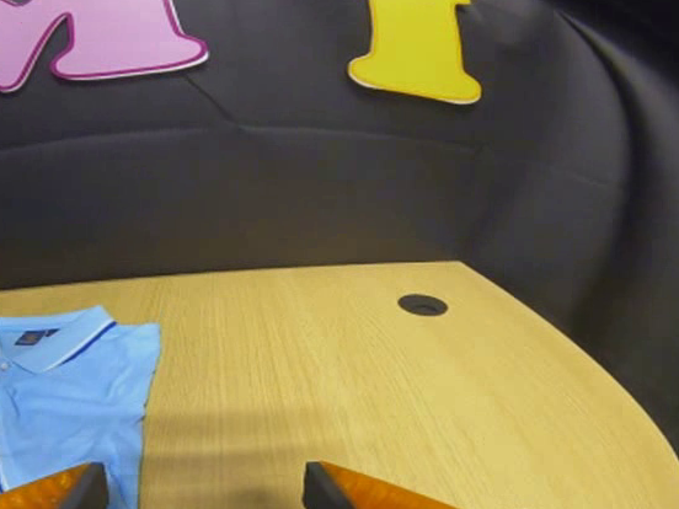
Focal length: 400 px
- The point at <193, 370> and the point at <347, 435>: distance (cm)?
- 15 cm.
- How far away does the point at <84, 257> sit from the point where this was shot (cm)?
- 44 cm.
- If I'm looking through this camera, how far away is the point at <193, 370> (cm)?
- 31 cm.
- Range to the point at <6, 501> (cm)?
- 6 cm.
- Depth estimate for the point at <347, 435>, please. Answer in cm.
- 25 cm.
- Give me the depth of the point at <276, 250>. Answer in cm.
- 53 cm.
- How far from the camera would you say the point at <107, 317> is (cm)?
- 36 cm.
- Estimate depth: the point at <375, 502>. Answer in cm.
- 10 cm.
